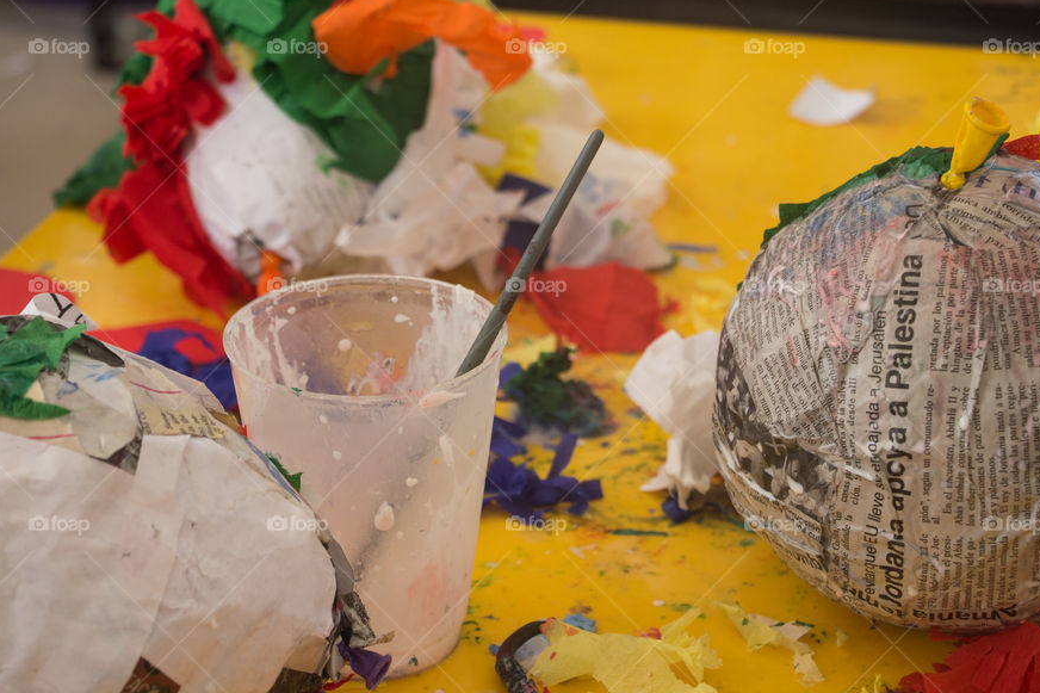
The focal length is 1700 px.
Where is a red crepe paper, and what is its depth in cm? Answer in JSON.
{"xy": [161, 159], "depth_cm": 76.8}
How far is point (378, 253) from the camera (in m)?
0.75
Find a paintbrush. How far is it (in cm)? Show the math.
Position in the image: (532, 255)
Opposite edges: (460, 375), (601, 131)
Span in the image = √((601 - 460)² + (375 - 131)²) = 282 px
Real span ≈ 9.0 cm
Distance from the camera = focal length × real span / span in the image = 1700 × 9.0 / 282 = 54.3 cm
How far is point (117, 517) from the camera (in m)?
0.46
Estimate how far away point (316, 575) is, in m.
0.49
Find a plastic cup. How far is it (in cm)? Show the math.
Position in the image: (381, 435)
Opposite edges: (330, 278), (445, 654)
Span in the image = √((445 - 330)² + (654 - 278)²) = 393 px
Real span ≈ 12.5 cm
Distance from the camera = focal length × real span / span in the image = 1700 × 12.5 / 393 = 54.1 cm
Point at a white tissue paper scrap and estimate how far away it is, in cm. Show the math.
Position in the image: (439, 185)
Opposite edges: (410, 273), (472, 68)
Span in the image = √((472 - 410)² + (273 - 68)²) = 214 px
Real span ≈ 9.7 cm
Distance from the camera = focal length × real span / span in the image = 1700 × 9.7 / 214 = 77.1 cm
